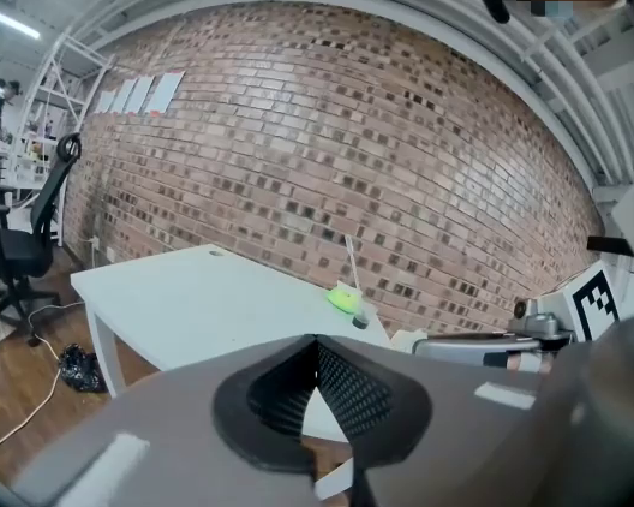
Which is the more distant of pixel (231, 371) and pixel (408, 278)? Answer: Pixel (408, 278).
Which is the more distant of pixel (174, 284) and pixel (390, 317)? Answer: Pixel (390, 317).
From where this photo was taken, how far away is pixel (264, 249)? Answer: About 78.8 centimetres.
Tell me if pixel (322, 103) is nearer to the camera than 30 centimetres. Return a boolean. Answer: False
